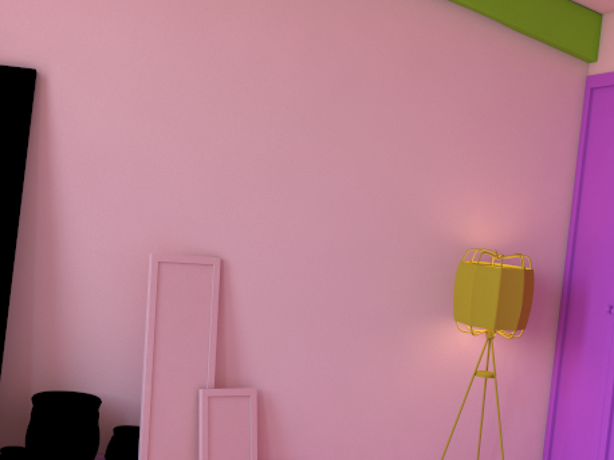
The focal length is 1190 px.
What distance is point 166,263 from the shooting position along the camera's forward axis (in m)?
6.66

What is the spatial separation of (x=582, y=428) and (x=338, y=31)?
8.73 feet

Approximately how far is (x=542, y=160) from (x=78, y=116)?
8.85ft

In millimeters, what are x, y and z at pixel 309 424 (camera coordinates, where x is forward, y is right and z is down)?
(6968, 15, 1133)

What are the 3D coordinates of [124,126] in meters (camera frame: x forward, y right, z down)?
(6.72, -1.01, -0.57)

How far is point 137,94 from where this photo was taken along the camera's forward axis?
6.71 metres

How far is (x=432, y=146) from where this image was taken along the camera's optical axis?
22.8 ft

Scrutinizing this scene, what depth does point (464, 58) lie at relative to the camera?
22.8 ft

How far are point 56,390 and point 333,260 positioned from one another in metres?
1.69

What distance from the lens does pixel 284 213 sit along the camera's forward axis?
6.87m

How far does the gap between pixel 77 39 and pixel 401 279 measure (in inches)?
89.5

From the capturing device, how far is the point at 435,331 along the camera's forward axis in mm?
7035

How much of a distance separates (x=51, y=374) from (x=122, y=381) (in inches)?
15.2

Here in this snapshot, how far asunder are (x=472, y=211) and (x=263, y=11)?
5.52 ft

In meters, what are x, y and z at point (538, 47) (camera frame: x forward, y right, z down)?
(7.01, 1.38, -1.09)

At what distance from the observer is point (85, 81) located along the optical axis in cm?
667

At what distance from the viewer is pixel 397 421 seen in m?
7.04

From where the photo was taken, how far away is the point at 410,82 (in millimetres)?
6916

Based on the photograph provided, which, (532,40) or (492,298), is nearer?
(492,298)
